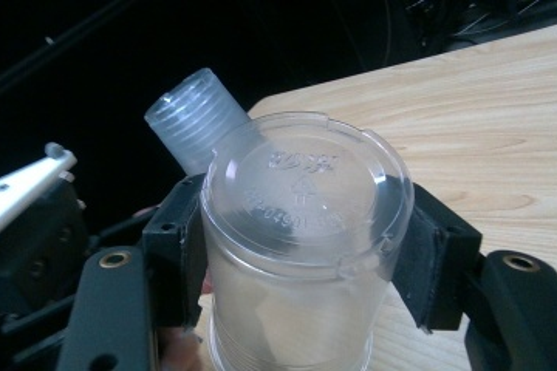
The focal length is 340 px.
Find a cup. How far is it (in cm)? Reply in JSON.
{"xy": [308, 194], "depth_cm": 8.2}
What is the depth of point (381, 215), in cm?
7.7
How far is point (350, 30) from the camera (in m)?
1.374
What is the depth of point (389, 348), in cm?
20.8
